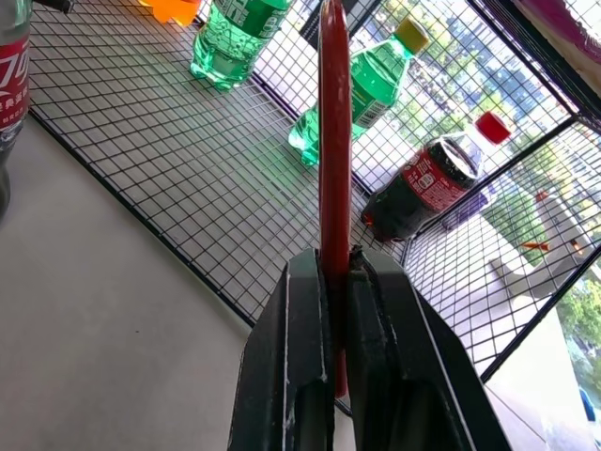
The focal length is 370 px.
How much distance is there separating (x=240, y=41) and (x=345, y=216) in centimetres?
29.4

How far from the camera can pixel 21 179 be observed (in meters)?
0.19

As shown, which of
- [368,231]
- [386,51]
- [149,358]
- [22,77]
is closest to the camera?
[22,77]

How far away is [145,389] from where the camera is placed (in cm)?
17.0

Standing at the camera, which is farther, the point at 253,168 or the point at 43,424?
the point at 253,168

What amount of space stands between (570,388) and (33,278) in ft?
1.91

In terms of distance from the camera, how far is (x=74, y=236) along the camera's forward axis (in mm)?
193

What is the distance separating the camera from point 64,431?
0.14 meters

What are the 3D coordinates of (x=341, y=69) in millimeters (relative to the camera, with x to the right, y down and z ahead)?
(9, -32, 76)

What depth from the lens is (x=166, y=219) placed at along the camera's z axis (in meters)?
0.23

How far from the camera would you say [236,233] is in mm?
266

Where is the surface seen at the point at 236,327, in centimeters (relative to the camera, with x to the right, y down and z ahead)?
(-3.6, 6.0, 22.0)

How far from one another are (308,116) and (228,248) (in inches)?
6.85

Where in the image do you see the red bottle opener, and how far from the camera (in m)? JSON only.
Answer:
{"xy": [334, 140], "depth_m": 0.078}

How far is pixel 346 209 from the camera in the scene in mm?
79

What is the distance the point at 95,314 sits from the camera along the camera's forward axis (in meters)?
0.18

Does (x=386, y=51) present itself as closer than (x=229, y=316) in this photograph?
No

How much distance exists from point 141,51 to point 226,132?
0.10 meters
